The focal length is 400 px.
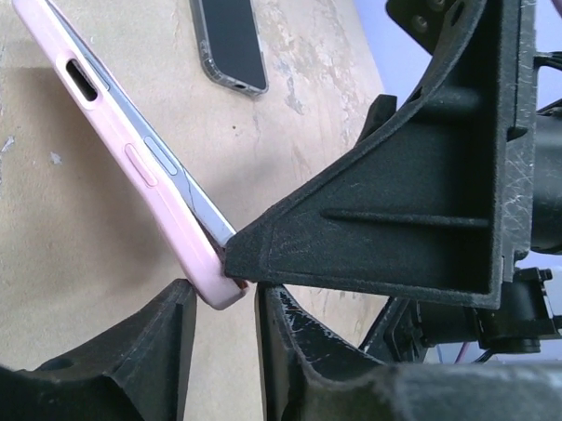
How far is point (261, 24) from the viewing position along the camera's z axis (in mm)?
397

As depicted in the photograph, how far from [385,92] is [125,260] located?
23.99 inches

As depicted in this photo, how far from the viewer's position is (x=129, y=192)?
0.217 metres

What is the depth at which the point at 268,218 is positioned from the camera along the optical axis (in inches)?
5.08

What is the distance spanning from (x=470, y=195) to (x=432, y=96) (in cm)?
3.3

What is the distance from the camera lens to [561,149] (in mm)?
156

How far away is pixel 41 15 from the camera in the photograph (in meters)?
0.128

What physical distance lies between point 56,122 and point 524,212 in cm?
20.5

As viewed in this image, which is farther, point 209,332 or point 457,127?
point 209,332

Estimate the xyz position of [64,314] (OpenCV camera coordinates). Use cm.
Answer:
(-9.7, 4.7, 17.0)

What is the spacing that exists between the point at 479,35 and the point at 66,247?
0.184 meters

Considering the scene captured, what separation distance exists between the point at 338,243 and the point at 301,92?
1.094ft

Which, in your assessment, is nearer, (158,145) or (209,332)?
(158,145)

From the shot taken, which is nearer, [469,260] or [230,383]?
[469,260]

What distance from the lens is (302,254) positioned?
129 mm

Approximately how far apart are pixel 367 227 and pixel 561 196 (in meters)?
0.080

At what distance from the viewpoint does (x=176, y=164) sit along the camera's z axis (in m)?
0.140

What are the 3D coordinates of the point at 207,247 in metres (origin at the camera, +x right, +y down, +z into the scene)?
(-0.025, 0.012, 0.131)

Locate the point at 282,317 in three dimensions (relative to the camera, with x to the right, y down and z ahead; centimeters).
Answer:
(0.0, 2.7, 10.1)

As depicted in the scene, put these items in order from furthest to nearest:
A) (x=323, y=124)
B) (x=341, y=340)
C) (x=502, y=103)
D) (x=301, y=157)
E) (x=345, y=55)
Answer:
(x=345, y=55) > (x=323, y=124) > (x=301, y=157) > (x=502, y=103) > (x=341, y=340)

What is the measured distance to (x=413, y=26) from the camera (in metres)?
0.208

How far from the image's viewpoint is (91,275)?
18.6cm

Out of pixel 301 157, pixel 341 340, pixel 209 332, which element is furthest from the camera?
pixel 301 157
